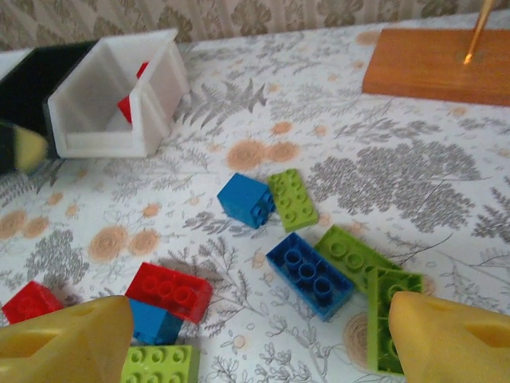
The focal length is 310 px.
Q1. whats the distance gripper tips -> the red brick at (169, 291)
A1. 185 millimetres

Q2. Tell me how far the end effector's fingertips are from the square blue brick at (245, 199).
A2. 185 millimetres

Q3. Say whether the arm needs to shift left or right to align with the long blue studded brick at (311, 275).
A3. right

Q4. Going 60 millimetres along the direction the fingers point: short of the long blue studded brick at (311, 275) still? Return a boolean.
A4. true

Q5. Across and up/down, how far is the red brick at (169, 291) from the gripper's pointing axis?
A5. 73 millimetres left, 112 millimetres down

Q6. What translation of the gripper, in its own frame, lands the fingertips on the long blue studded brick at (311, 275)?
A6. 42 millimetres right, 91 millimetres down, 123 millimetres forward

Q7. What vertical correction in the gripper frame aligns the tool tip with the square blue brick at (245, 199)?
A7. 52 millimetres down

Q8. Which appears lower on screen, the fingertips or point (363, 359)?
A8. point (363, 359)

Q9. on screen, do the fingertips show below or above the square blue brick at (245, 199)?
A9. below

